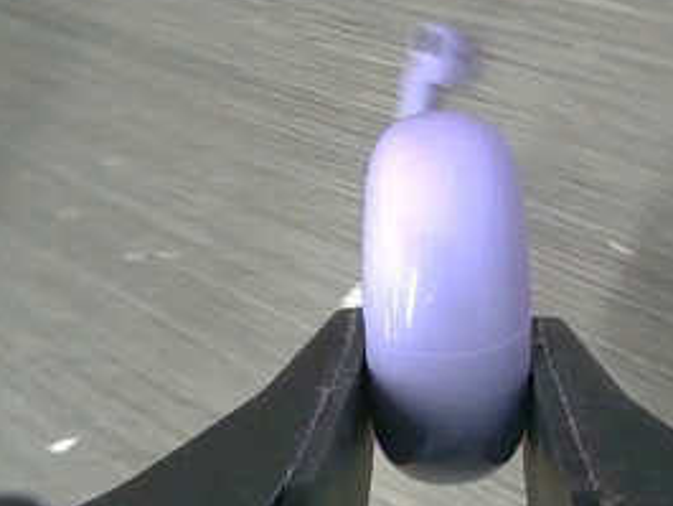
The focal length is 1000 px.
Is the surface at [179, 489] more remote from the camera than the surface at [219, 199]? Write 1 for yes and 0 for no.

0

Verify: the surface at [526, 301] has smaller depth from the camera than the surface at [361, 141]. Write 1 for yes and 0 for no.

1

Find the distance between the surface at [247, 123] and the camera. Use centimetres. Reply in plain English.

It's roughly 29.4 centimetres from the lens.

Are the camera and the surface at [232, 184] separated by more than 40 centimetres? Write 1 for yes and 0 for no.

0

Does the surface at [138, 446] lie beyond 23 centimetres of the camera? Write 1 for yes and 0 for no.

1

